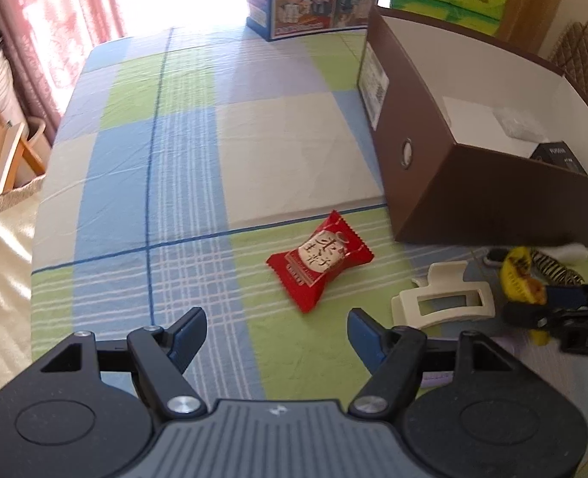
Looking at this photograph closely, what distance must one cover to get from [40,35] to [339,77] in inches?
53.54

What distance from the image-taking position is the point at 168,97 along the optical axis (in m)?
0.347

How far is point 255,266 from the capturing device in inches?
9.89

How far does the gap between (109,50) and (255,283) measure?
0.498 m

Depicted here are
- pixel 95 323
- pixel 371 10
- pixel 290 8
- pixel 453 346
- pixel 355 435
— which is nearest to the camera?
pixel 355 435

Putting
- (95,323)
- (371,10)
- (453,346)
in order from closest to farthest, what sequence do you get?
(453,346) → (95,323) → (371,10)

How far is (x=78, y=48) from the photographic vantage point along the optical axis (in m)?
0.967

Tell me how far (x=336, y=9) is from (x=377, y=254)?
0.423 meters

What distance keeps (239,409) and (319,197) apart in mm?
244

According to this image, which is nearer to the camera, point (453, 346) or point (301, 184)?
point (453, 346)

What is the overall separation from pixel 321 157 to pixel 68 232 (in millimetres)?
262

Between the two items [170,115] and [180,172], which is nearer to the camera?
[180,172]

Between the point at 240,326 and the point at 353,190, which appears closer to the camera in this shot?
the point at 240,326

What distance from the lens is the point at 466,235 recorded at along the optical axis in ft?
0.837

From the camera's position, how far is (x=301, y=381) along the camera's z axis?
209mm

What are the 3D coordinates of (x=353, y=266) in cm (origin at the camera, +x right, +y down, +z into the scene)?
(4.7, 2.1, 24.7)

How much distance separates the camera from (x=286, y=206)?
28.1 cm

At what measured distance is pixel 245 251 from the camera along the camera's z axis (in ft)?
0.842

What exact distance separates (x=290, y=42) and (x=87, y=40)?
1153 millimetres

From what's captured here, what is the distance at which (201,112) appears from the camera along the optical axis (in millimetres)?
336

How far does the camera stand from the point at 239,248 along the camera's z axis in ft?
0.844

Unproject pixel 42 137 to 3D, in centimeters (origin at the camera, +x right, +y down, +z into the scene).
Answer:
(-113.9, -46.4, 106.0)

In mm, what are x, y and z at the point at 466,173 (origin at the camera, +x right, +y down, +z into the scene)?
(114, -43, 185)
